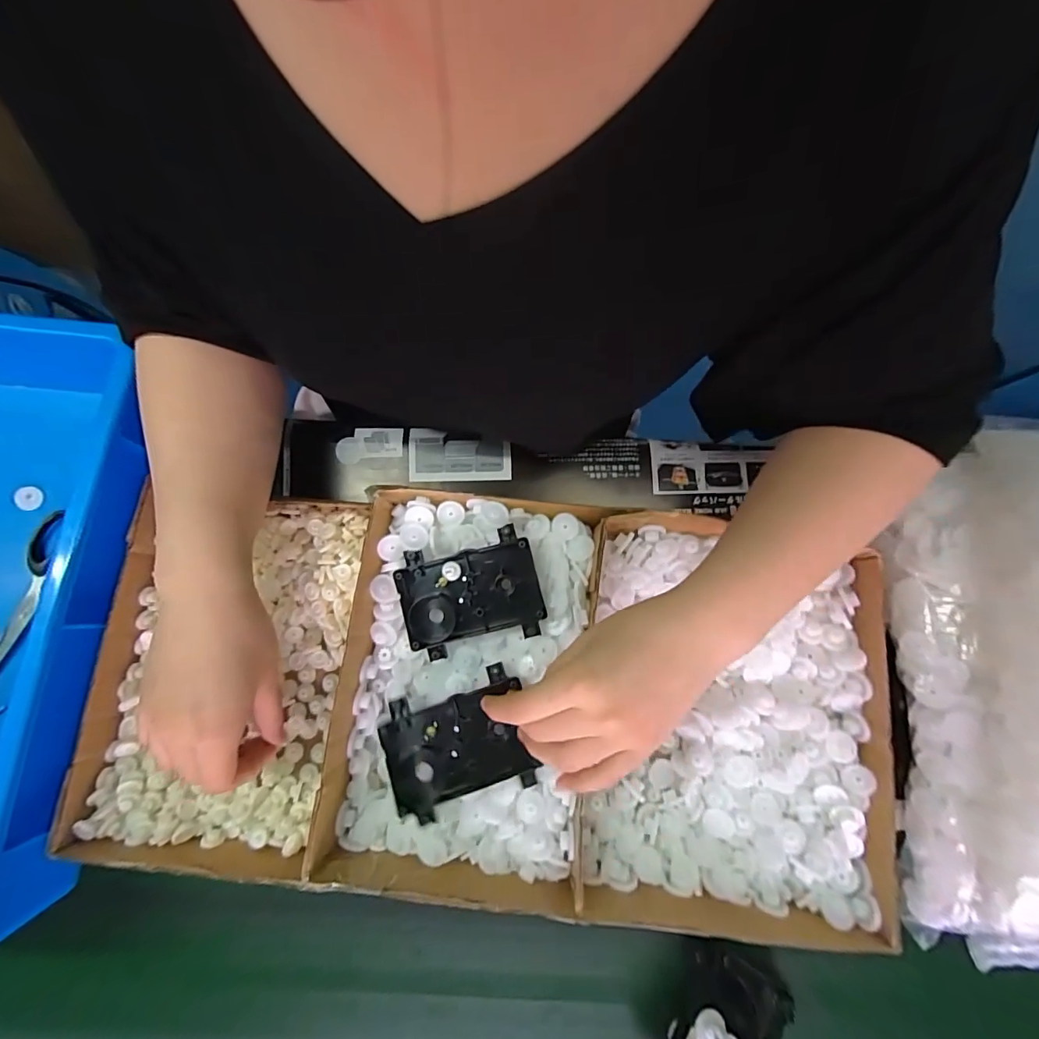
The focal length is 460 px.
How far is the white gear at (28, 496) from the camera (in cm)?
40.3
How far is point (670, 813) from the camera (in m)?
0.310
